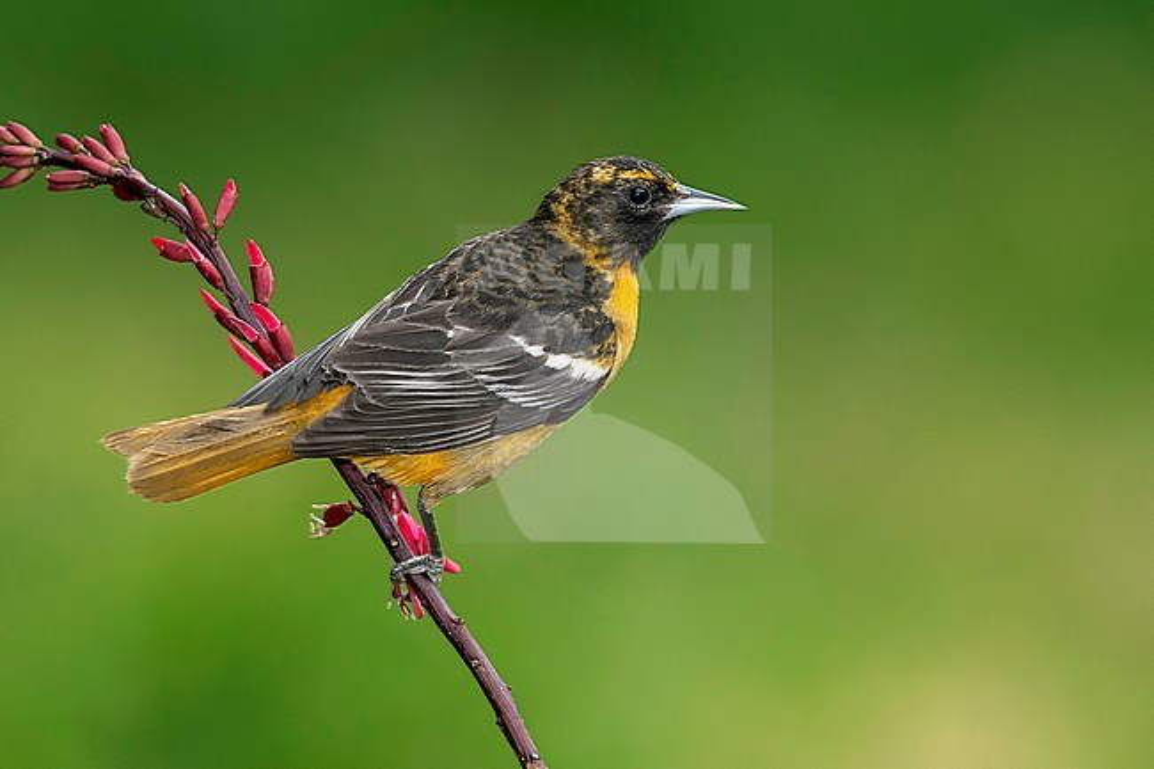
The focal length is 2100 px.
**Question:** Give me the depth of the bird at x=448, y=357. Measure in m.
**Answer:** The distance from the camera to the bird at x=448, y=357 is 0.55 m.

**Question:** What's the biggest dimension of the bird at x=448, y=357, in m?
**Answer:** The estimated length of the bird at x=448, y=357 is 0.17 m.

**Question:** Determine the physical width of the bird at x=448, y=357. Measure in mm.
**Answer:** The true width of the bird at x=448, y=357 is 56 mm.

